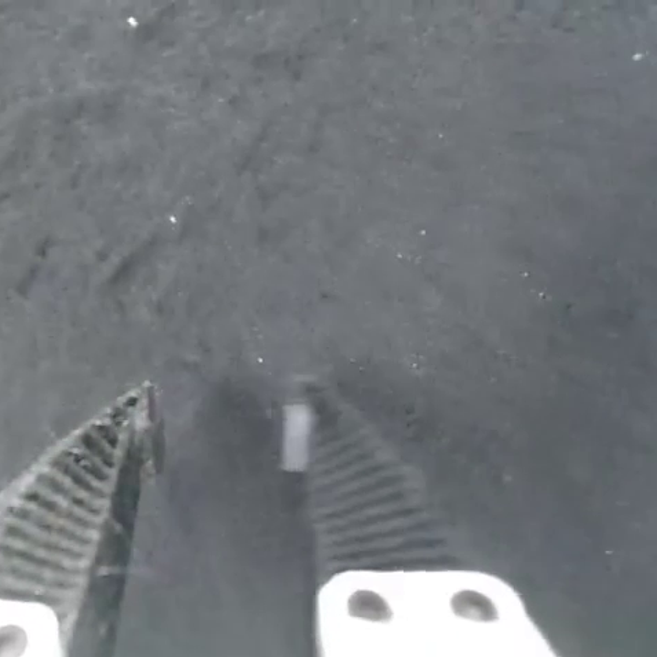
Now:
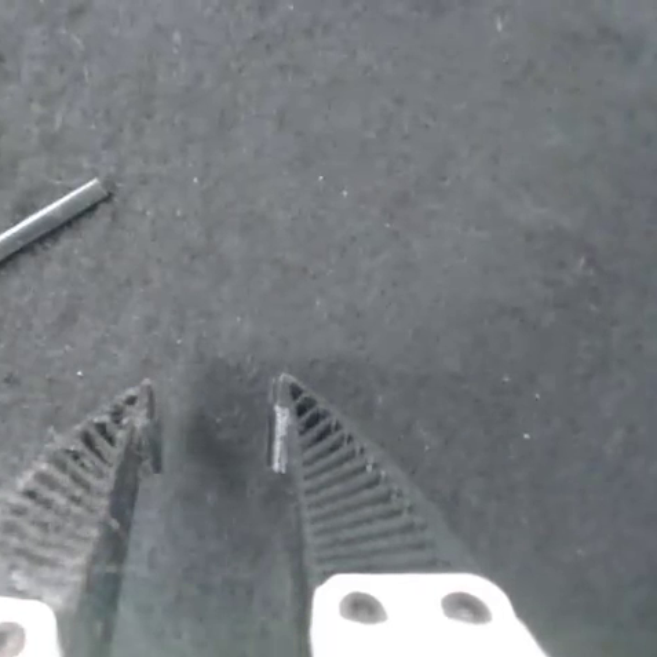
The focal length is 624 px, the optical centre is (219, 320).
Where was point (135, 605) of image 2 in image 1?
[232, 582]
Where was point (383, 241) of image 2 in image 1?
[557, 353]
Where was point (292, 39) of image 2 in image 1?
[549, 153]
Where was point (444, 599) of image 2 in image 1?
on the gripper
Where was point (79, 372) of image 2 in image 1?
[260, 360]
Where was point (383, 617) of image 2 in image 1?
on the gripper
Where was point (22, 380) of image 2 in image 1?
[207, 347]
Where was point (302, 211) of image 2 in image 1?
[502, 300]
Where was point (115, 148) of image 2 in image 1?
[366, 178]
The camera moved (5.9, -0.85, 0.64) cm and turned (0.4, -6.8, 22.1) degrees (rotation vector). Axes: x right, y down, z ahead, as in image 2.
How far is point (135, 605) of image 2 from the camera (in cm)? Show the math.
In image 1: (232, 582)
Lens distortion: small
Corrected for the turn = (232, 582) rotated by (-0.4, 6.8, -22.1) degrees = (406, 553)
Shift in x = 406 − 135 = 271 px
Pixels from centre = 406 − 219 = 187 px
Depth = (focal length × move right − pixels from centre × move ahead) ÷ shift = (624 × 5.9 − 187 × 0.64) ÷ 271 = (3681.6 − 119.68) ÷ 271 = 3561.92 ÷ 271 = 13.1 cm
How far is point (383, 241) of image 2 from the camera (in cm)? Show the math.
In image 1: (557, 353)
Lens distortion: small
Corrected for the turn = (557, 353) rotated by (-0.4, 6.8, -22.1) degrees = (645, 206)
Shift in x = 645 − 383 = 262 px
Pixels from centre = 645 − 219 = 426 px
Depth = (focal length × move right − pixels from centre × move ahead) ÷ shift = (624 × 5.9 − 426 × 0.64) ÷ 262 = (3681.6 − 272.64) ÷ 262 = 3408.96 ÷ 262 = 13.0 cm
